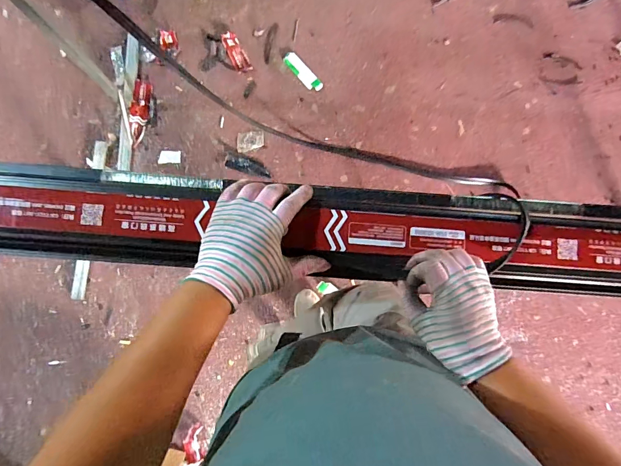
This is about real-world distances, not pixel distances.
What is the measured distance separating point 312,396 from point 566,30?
2014 millimetres

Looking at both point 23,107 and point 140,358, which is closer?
point 140,358

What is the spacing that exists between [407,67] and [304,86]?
43.6 centimetres

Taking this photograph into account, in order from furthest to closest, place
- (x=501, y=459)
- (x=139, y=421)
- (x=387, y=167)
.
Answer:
(x=387, y=167)
(x=139, y=421)
(x=501, y=459)

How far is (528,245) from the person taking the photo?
1.533ft

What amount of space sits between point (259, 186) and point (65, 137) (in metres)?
1.410

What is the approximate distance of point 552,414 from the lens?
348 millimetres

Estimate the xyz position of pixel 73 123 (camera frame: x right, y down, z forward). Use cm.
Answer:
(-94.1, -43.5, 147.7)

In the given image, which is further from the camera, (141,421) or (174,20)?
(174,20)

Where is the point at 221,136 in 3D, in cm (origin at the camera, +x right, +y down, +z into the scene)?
(-35.6, -38.8, 148.6)

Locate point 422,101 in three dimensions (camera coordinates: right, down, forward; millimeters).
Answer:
(470, -552, 1558)

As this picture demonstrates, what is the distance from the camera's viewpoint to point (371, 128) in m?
1.502

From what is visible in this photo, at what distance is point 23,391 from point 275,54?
64.95 inches

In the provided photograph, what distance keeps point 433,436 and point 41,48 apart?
1.929 m

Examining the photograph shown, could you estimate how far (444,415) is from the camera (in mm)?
265

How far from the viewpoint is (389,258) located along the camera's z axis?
1.513 ft

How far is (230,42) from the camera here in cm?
151.1

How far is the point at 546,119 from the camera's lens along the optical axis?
153.8cm

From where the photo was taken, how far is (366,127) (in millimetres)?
1498

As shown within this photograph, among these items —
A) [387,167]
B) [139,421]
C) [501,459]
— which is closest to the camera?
[501,459]

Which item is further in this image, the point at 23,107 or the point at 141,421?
the point at 23,107

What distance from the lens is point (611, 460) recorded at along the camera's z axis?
31.6cm

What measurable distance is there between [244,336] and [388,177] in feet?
2.731
